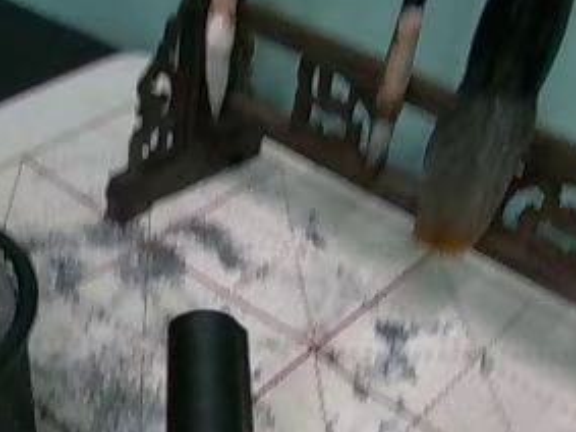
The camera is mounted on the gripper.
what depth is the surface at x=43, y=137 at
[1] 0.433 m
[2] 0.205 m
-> [1]
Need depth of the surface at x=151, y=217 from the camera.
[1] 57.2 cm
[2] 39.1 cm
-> [2]
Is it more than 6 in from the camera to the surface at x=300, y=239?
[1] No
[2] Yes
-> [2]
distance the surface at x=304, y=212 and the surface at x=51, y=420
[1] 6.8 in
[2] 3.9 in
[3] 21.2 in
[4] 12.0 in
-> [1]
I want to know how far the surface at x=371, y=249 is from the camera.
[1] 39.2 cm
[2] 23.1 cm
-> [1]
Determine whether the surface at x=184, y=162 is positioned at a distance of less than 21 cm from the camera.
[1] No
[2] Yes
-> [1]
